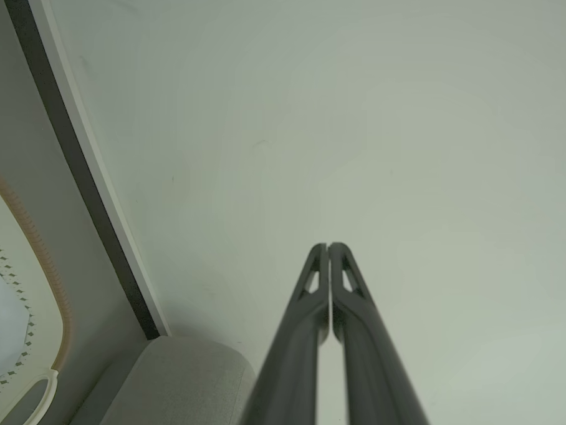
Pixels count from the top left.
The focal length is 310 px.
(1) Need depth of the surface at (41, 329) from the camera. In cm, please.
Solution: Around 44 cm
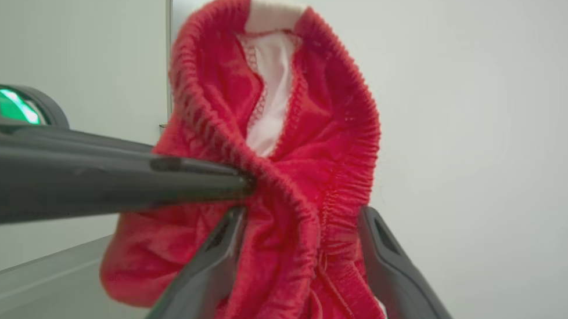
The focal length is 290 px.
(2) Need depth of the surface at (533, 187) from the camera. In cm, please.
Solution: Around 41 cm
